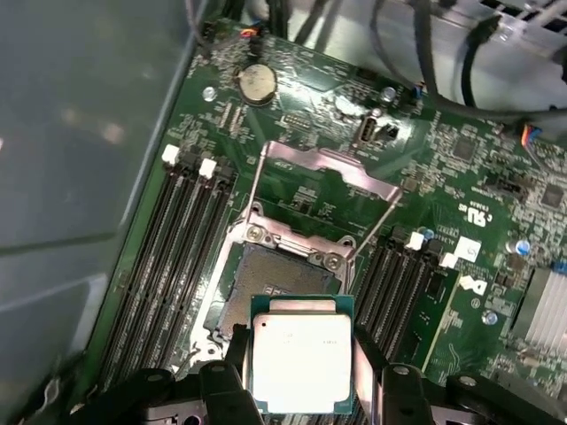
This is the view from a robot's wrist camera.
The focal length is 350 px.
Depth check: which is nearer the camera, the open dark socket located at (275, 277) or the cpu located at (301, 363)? The cpu
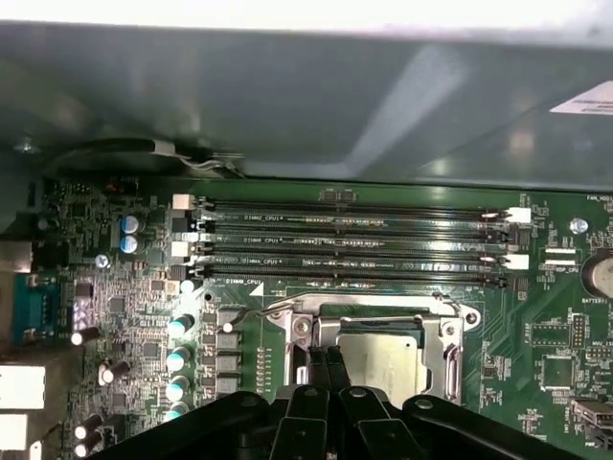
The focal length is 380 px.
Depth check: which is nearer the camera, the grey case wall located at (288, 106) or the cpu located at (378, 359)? The grey case wall
